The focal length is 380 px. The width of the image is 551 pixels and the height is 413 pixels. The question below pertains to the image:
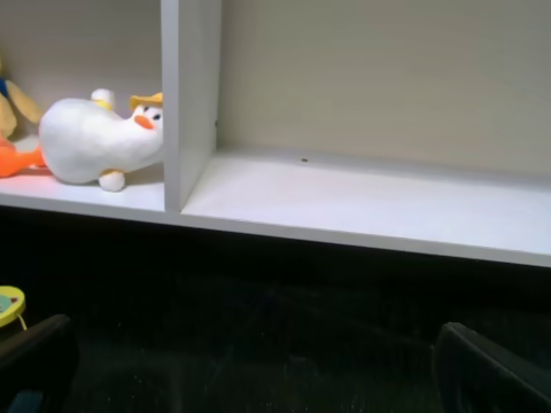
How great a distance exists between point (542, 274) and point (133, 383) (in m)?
0.41

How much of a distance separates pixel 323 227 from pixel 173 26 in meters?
0.19

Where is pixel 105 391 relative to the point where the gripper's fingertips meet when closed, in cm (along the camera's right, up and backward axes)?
(-11.3, -9.7, -15.2)

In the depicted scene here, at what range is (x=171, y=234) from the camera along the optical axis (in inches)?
16.21

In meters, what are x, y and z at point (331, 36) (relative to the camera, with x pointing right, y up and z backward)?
(0.063, 0.194, -0.430)

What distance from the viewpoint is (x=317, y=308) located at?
0.34m

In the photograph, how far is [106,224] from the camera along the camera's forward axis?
1.341 ft

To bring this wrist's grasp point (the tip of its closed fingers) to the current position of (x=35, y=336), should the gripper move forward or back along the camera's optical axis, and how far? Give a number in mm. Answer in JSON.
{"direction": "back", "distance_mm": 19}

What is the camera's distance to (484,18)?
0.42 metres

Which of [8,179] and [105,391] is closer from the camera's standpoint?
[105,391]

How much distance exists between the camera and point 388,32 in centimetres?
42.8

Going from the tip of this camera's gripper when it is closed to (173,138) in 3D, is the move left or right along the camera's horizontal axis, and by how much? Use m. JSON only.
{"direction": "left", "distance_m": 0.071}

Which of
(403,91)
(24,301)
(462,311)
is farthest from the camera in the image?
(403,91)

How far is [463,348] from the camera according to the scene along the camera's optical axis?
8.6 centimetres

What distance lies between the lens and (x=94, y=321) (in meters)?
0.30

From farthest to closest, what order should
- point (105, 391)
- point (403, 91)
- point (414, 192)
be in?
point (403, 91)
point (414, 192)
point (105, 391)

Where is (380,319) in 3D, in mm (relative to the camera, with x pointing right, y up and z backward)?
(93, -101, -336)

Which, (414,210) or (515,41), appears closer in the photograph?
(414,210)

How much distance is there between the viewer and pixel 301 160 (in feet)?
1.52

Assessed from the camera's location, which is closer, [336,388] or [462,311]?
[336,388]

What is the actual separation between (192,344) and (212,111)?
0.25 m

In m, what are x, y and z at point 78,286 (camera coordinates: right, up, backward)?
(-0.179, -0.073, -0.331)

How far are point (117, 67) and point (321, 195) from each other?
0.929 feet

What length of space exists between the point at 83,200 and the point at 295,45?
0.946 feet

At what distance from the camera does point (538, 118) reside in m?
0.47

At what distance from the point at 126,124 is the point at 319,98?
0.794ft

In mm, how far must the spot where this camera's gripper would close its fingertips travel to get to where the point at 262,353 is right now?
213
